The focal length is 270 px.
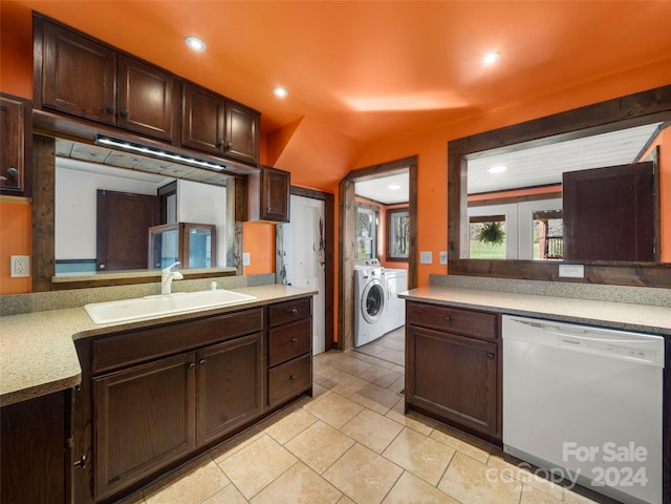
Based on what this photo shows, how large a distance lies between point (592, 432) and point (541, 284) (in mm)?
957

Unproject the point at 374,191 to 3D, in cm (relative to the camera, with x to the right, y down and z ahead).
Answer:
(69, -105, 471)

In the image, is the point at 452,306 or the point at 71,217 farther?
the point at 71,217

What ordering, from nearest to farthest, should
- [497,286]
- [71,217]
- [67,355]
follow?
[67,355] → [497,286] → [71,217]

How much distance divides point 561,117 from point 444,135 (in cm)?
83

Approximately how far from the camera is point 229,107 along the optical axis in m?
2.07

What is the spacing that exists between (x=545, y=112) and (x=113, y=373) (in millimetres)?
3170

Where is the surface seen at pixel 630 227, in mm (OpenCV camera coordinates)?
(2405, -201, 2203)

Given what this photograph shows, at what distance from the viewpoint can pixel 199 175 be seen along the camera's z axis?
7.84ft

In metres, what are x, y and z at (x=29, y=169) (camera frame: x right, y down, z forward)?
(-1.47, -0.40, 1.30)

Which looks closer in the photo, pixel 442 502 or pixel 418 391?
pixel 442 502

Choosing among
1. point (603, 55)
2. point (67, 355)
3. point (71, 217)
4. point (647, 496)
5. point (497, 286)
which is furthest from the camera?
point (71, 217)

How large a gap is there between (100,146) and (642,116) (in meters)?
3.40

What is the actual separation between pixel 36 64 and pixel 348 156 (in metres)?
2.32

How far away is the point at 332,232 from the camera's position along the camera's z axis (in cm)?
341

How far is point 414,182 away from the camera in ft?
8.71

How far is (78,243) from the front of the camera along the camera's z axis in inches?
117

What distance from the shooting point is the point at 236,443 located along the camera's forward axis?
1792 millimetres

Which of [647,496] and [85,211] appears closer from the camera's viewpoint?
[647,496]

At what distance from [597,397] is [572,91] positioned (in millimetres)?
1964

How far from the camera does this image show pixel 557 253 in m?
4.79

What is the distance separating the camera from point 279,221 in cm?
248

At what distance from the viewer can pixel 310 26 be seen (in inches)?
55.0
